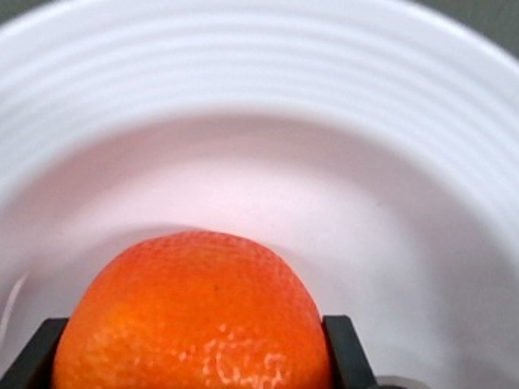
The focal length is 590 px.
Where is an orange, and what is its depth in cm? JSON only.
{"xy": [194, 367], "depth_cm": 11.7}
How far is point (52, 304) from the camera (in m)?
0.17
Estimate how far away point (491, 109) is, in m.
0.14
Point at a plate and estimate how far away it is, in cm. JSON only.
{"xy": [247, 47], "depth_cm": 13.6}
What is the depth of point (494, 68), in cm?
13.6
